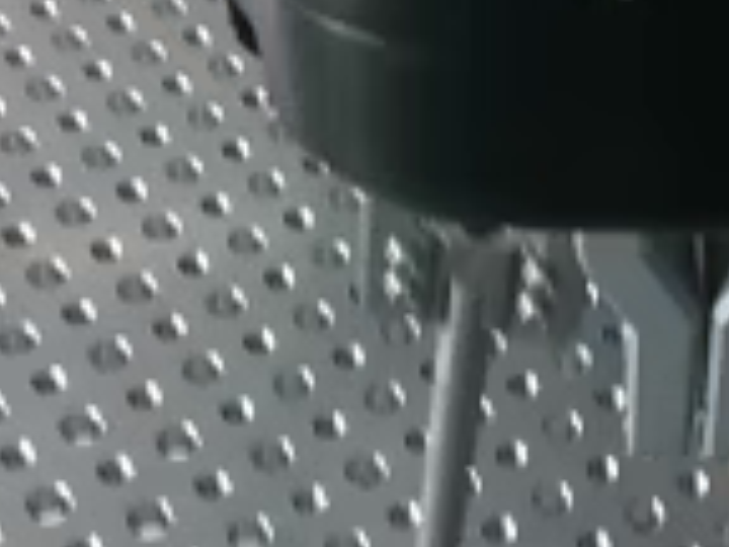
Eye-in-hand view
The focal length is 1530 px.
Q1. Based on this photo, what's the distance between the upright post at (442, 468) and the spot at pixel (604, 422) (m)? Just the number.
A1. 0.098

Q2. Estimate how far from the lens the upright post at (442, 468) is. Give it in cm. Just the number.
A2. 24.9

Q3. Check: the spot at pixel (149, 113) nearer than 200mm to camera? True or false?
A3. False

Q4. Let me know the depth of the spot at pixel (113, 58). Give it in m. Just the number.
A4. 0.414

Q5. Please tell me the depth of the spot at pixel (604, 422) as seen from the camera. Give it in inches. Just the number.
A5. 13.3

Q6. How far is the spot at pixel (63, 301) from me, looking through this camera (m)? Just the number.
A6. 0.358

